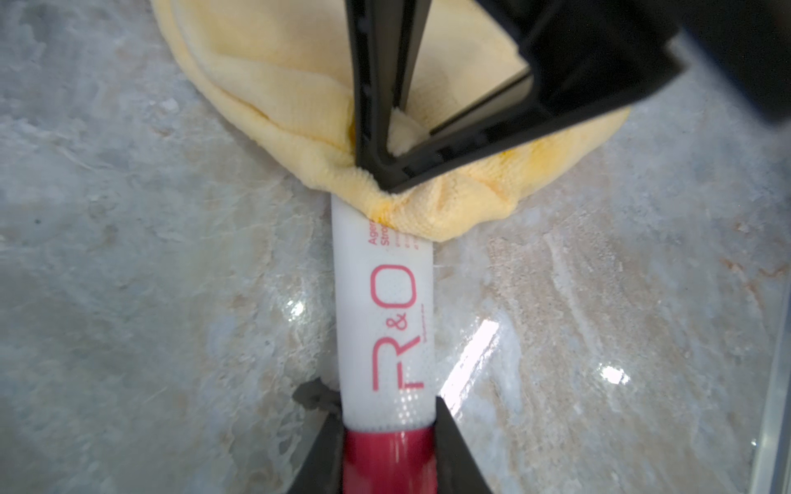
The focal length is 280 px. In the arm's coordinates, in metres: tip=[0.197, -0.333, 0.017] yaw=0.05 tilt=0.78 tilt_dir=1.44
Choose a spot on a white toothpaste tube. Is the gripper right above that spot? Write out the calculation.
White toothpaste tube: at (382, 325)
Spot straight below the gripper: (391, 405)
Error right in the image ≈ -0.006 m
Error up in the image ≈ 0.024 m
Image right, in the arm's axes = (cos(yaw), sin(yaw)) = (cos(0.05), sin(0.05)) = (0.999, 0.050)
Image up, in the arm's axes = (-sin(yaw), cos(yaw)) = (-0.050, 0.999)
Move = error right · image right + error up · image up = -0.006 · (0.999, 0.050) + 0.024 · (-0.050, 0.999) = (-0.007, 0.024) m
Target = tip + move = (0.197, -0.333) + (-0.007, 0.024) = (0.190, -0.309) m
Distance to move = √((-0.007)² + 0.024²) = 0.025 m
Lined up (within 0.02 m)? 0.025 ≥ 0.02, so no
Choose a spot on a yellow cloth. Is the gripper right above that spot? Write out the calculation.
Yellow cloth: at (265, 77)
Spot straight below the gripper: (391, 405)
Error right in the image ≈ -0.050 m
Error up in the image ≈ 0.105 m
Image right, in the arm's axes = (cos(yaw), sin(yaw)) = (cos(0.05), sin(0.05)) = (0.999, 0.050)
Image up, in the arm's axes = (-sin(yaw), cos(yaw)) = (-0.050, 0.999)
Move = error right · image right + error up · image up = -0.050 · (0.999, 0.050) + 0.105 · (-0.050, 0.999) = (-0.055, 0.102) m
Target = tip + move = (0.197, -0.333) + (-0.055, 0.102) = (0.142, -0.231) m
Distance to move = √((-0.055)² + 0.102²) = 0.116 m
Lined up (within 0.02 m)? 0.116 ≥ 0.02, so no
